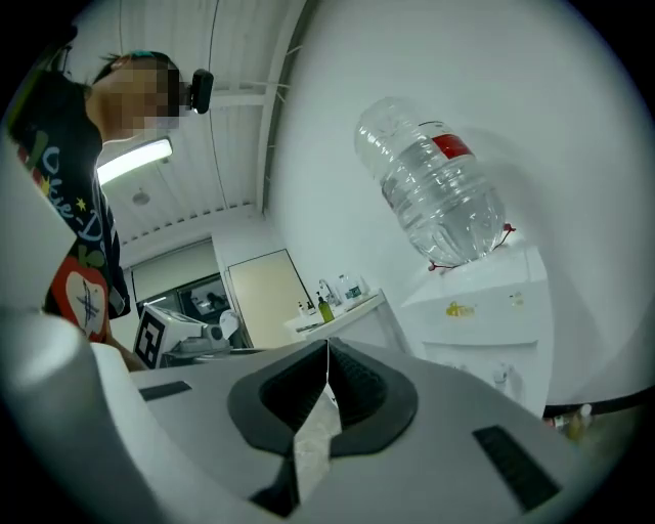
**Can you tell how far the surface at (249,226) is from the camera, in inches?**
approximately 94.2 inches

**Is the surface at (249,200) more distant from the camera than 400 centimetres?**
no

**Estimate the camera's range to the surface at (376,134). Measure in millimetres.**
approximately 306 millimetres

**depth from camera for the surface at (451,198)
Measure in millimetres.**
approximately 227 millimetres

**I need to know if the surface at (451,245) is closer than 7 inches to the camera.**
no

